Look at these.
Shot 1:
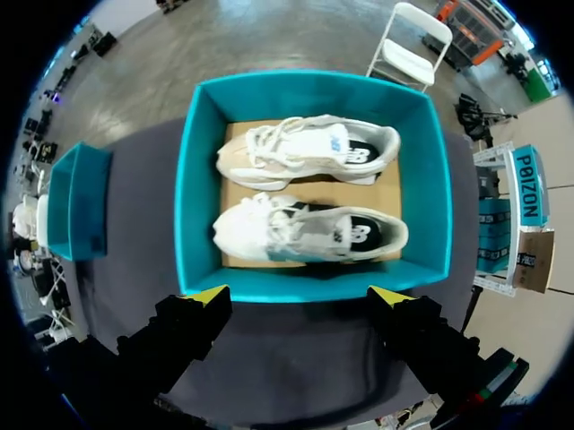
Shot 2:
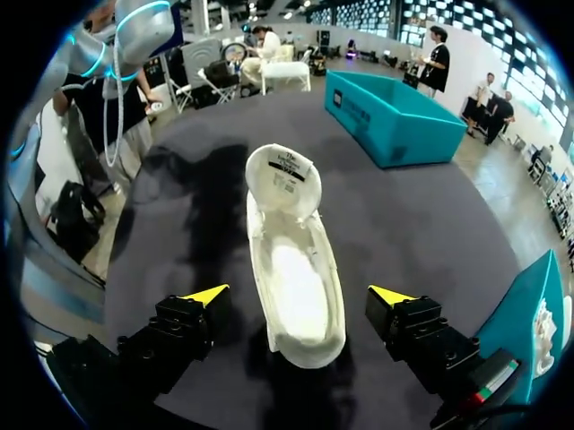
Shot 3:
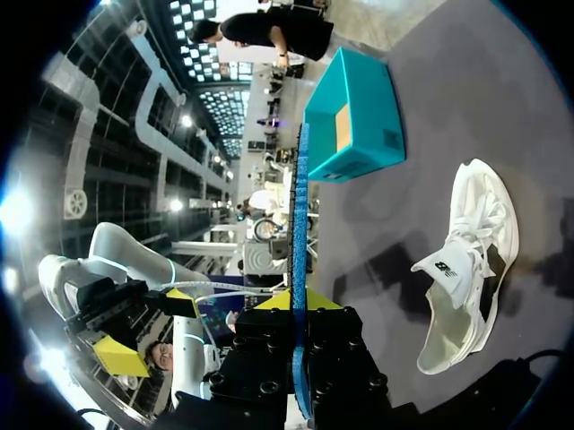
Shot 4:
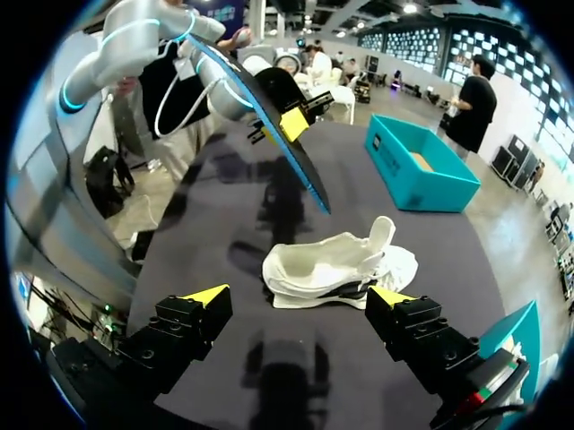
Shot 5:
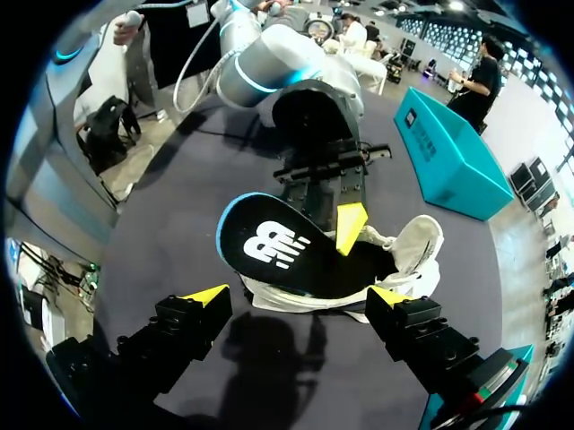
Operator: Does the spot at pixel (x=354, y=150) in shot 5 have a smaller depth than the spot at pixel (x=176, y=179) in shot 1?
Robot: yes
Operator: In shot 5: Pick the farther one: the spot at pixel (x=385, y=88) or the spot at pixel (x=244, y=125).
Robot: the spot at pixel (x=385, y=88)
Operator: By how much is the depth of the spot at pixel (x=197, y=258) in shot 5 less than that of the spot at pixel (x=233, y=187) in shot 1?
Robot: 8.1 centimeters
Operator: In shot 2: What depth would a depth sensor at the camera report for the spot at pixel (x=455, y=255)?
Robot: 26.3 centimeters
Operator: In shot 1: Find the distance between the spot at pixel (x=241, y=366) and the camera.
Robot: 33.3 centimeters
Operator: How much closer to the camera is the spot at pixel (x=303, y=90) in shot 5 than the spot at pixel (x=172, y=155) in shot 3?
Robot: 509.7 centimeters
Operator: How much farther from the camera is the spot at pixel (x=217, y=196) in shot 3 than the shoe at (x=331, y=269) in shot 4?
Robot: 675.5 centimeters
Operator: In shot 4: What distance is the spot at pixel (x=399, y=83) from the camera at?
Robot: 479.4 centimeters
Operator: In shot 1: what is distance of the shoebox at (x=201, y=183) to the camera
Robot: 24.9 centimeters
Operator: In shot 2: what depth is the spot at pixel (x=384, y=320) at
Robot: 7.7 centimeters
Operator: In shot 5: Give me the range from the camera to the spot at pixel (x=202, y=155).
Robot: 34.5 centimeters
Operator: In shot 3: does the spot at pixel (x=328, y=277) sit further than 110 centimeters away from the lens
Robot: no
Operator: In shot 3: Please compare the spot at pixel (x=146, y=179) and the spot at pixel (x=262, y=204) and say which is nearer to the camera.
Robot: the spot at pixel (x=262, y=204)
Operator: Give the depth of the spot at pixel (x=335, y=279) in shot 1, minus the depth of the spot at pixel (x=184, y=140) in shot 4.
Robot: -51.3 centimeters
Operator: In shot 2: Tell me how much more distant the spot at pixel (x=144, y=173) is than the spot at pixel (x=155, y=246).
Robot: 12.7 centimeters
